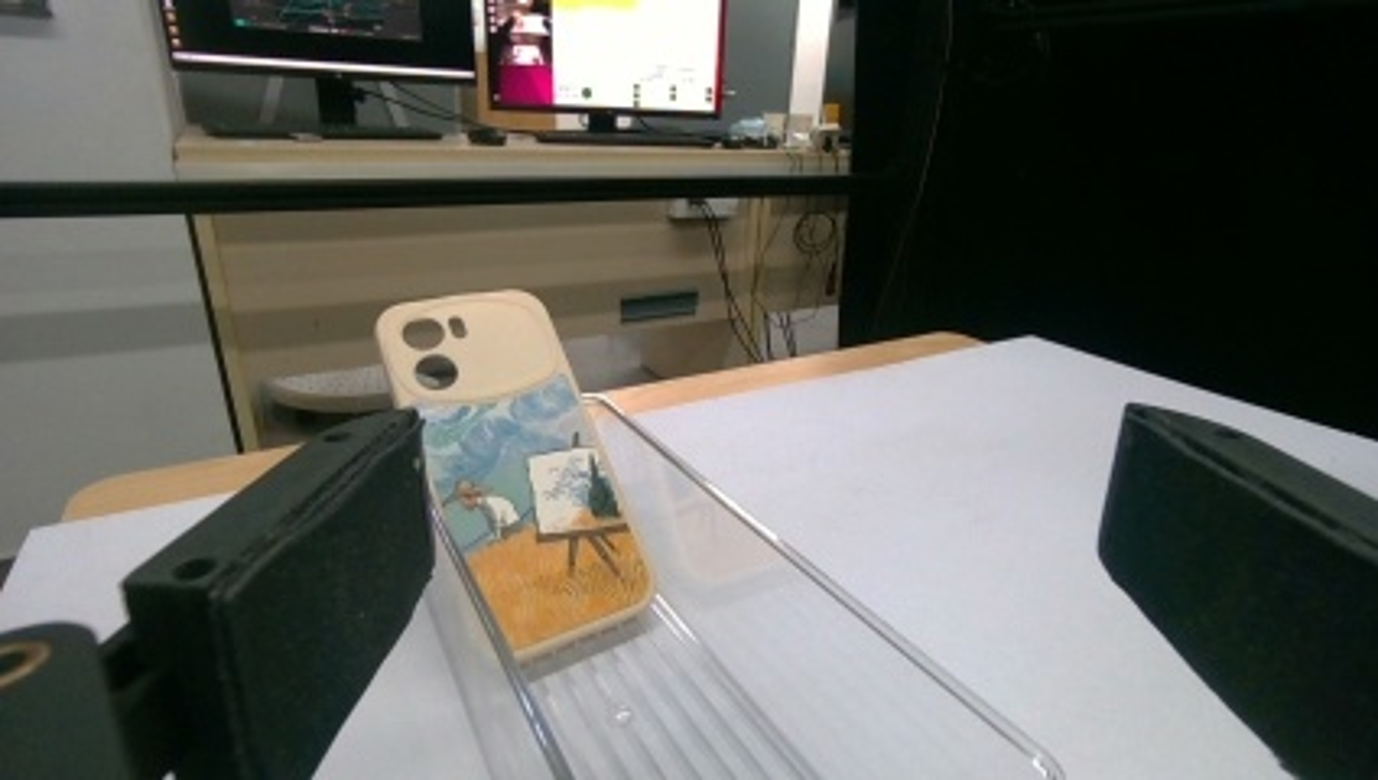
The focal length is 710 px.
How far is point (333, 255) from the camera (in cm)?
132.7
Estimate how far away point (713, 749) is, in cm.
24.3
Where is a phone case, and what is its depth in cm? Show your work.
Pixel: (518, 469)
Endpoints: (449, 299), (583, 634)
Size in pixels = sqrt((583 - 449)**2 + (634 - 299)**2) = 361 px
Real size ~ 16.5 cm
Depth = focal length * real size / size in pixels = 710 * 16.5 / 361 = 32.5 cm
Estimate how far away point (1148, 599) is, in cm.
8.3
